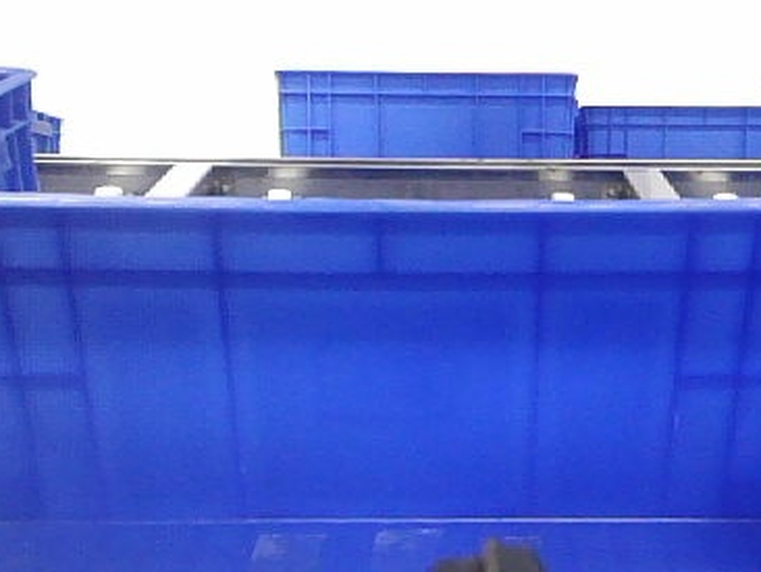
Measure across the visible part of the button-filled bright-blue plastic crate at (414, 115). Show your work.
Actual size ≈ 41.2 cm
Opposite edges: (281, 113), (574, 117)
Size in pixels = sqrt((574 - 281)^2 + (117 - 113)^2) = 293 px
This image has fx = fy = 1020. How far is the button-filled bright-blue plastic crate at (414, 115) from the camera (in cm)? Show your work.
Depth = focal length * actual size / size in pixels = 1020 * 41.2 / 293 = 143.4 cm
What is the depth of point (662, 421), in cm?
47.3
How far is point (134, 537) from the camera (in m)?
0.480
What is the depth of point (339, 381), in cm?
46.0
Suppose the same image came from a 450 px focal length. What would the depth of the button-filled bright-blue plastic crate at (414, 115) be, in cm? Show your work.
Depth = focal length * actual size / size in pixels = 450 * 41.2 / 293 = 63.3 cm
